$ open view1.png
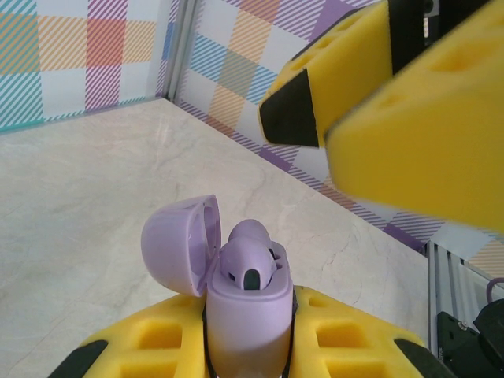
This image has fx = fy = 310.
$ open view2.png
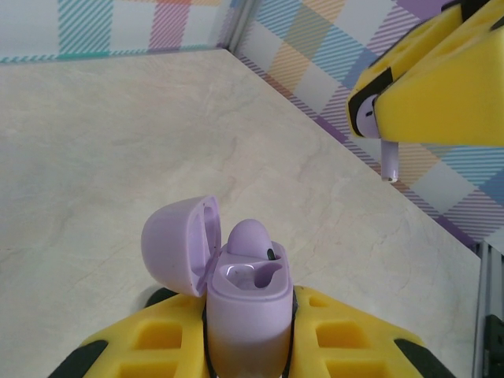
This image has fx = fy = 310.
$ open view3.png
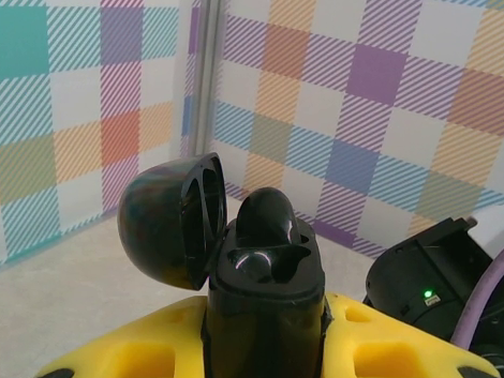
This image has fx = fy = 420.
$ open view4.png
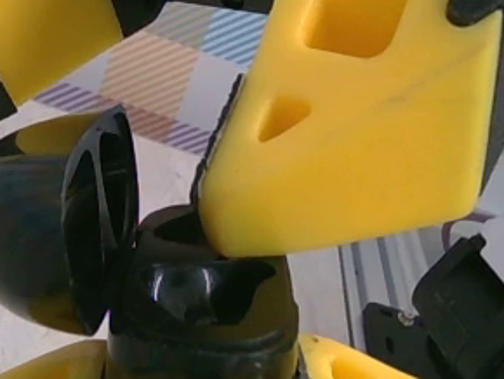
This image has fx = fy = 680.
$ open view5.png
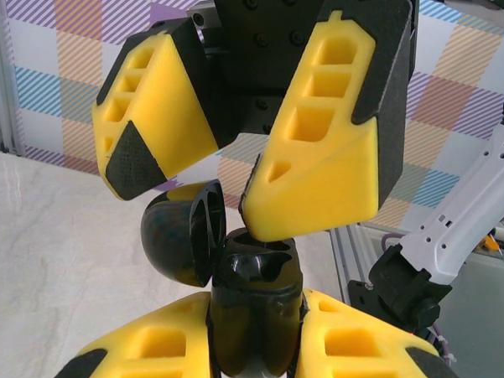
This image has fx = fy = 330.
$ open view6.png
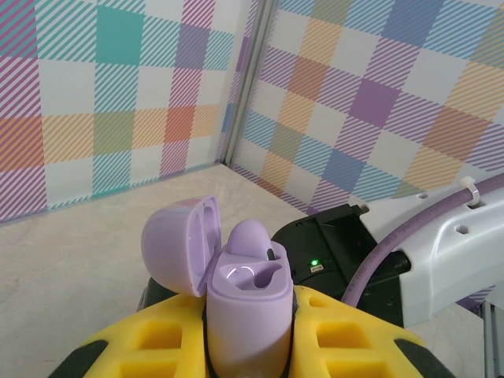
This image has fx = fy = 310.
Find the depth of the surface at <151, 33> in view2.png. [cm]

About 59.9 centimeters

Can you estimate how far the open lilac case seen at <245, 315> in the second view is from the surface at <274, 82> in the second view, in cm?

About 78.9 centimeters

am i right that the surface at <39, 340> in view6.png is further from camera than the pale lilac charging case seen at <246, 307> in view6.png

Yes

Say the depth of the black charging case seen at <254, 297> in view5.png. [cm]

About 6.2 centimeters

